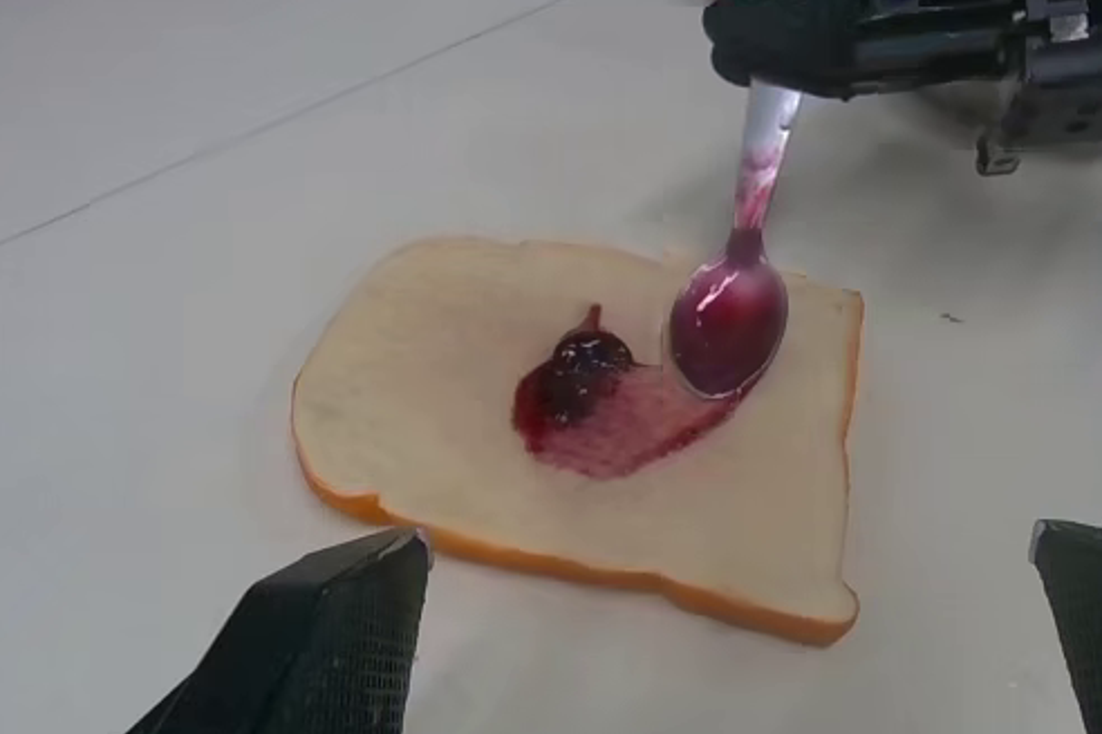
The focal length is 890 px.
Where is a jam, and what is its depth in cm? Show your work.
Pixel: (601, 415)
Endpoints: (540, 365), (677, 450)
Span in pixels = sqrt((677 - 540)**2 + (450 - 365)**2) = 161 px
Real span ~ 4.1 cm
Distance = focal length * real span / span in pixels = 890 * 4.1 / 161 = 22.7 cm
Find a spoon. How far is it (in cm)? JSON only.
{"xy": [731, 309], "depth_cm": 20.7}
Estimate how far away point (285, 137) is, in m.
0.298
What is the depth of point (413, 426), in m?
0.214
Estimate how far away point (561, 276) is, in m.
0.253
